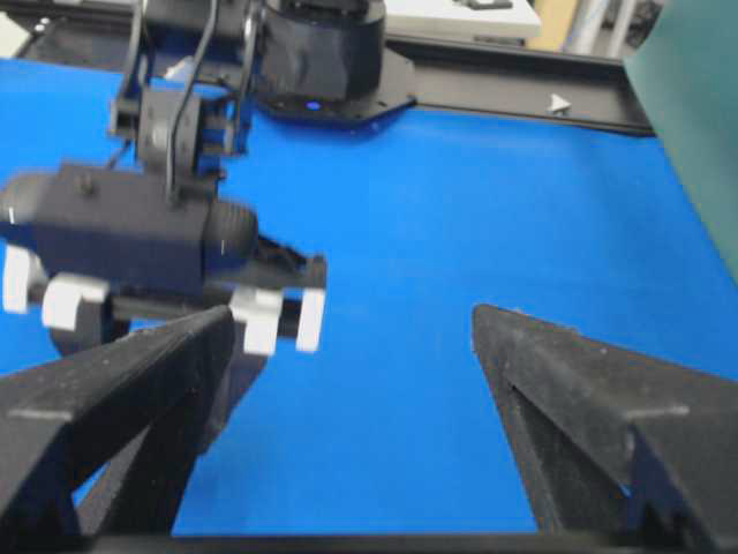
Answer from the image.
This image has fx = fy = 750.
1. For the spot at pixel (x=548, y=65) and the spot at pixel (x=414, y=489), how much farther from the camera is the first? Report lengths in cm. Digits only.
42.0
2. Is the spot at pixel (x=481, y=99) or the spot at pixel (x=225, y=214) the nearer one?
spot at pixel (x=225, y=214)
3. Tell me how far it is between the spot at pixel (x=548, y=65) and the spot at pixel (x=537, y=277). Report lengths in cm. Digits only.
37.3
4. what depth is the spot at pixel (x=318, y=156) at
Report lengths in cm. Digits only.
68.9
